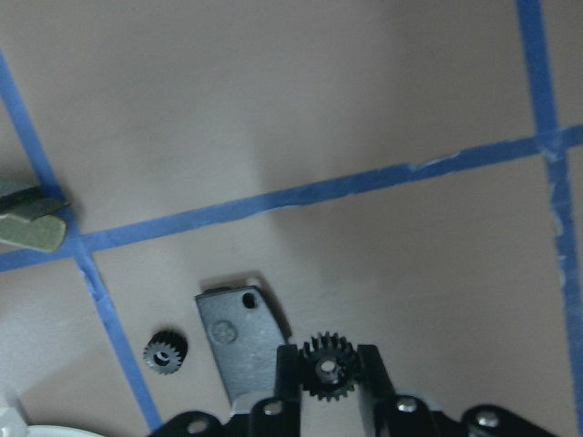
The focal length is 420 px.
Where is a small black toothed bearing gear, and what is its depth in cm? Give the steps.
Location: (329, 360)
Edge pixels: (326, 332), (332, 398)
Span in pixels = √((332 − 326)² + (398 − 332)²) = 66 px
Physical span ≈ 2.2 cm
Distance = focal length × physical span / span in pixels = 420 × 2.2 / 66 = 14.0 cm
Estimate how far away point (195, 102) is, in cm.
19.8
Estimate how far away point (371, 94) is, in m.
0.191
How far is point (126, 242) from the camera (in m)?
0.221
